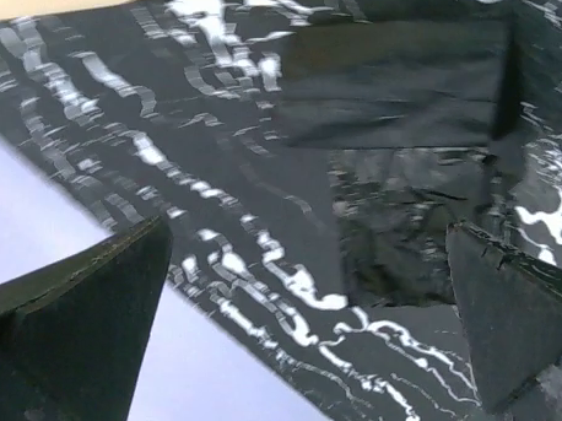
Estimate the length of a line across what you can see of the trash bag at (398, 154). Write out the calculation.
Actual span ≈ 15.8 cm
Edge pixels: (393, 22), (405, 304)
Span in pixels = sqrt((405 - 393)^2 + (304 - 22)^2) = 282 px
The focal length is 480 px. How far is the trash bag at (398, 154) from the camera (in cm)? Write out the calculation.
Depth = focal length * actual span / span in pixels = 480 * 15.8 / 282 = 26.9 cm
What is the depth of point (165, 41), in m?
0.333
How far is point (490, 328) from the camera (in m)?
0.113
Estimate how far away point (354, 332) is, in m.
0.340
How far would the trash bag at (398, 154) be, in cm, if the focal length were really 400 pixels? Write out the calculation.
Depth = focal length * actual span / span in pixels = 400 * 15.8 / 282 = 22.4 cm
